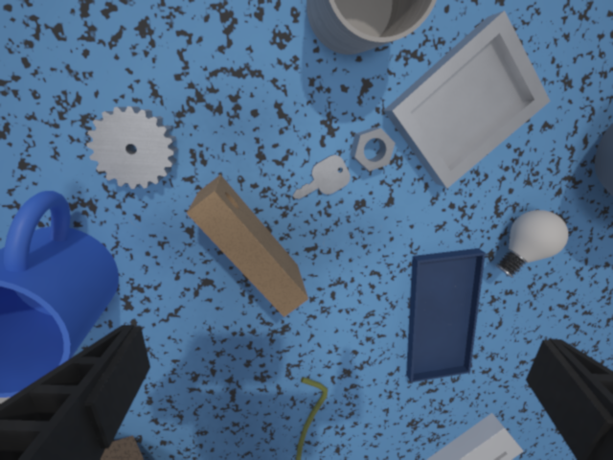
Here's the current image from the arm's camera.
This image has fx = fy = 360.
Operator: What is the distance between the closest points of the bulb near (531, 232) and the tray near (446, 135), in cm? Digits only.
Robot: 6.4
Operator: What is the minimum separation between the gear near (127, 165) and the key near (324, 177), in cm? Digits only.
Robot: 8.3
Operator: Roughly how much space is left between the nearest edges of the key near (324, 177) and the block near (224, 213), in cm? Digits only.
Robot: 3.0
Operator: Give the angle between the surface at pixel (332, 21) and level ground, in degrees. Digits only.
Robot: 89
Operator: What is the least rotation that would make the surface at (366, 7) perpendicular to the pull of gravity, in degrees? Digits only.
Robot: 0
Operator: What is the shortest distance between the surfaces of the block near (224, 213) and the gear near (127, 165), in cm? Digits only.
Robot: 2.2
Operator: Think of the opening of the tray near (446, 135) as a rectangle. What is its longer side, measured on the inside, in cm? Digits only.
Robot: 7.4
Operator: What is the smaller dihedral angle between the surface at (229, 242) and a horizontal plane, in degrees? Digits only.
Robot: 0
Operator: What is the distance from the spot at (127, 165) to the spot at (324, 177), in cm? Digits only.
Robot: 12.9
